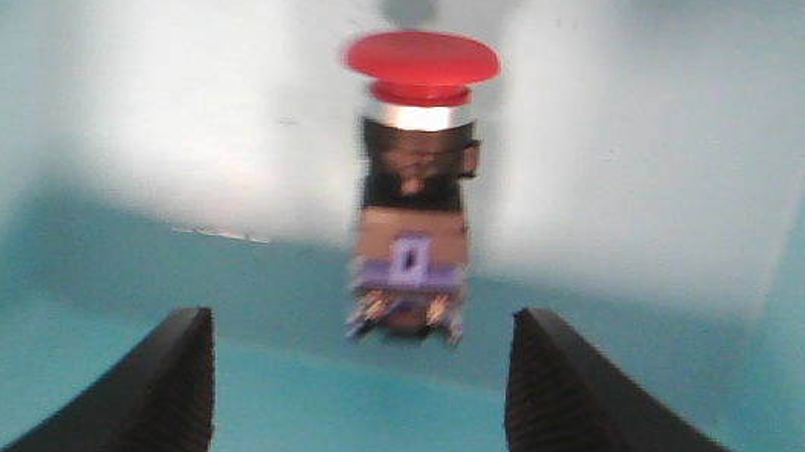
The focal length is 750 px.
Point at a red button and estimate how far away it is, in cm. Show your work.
Position in the image: (420, 69)
Endpoints: (353, 68), (498, 68)
Apparent span = 498 - 353 = 145 px
True span ≈ 3.5 cm
Distance = focal length · true span / apparent span = 750 · 3.5 / 145 = 18.1 cm
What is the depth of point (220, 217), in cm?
23.3
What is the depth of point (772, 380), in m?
0.21
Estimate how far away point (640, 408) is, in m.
0.09
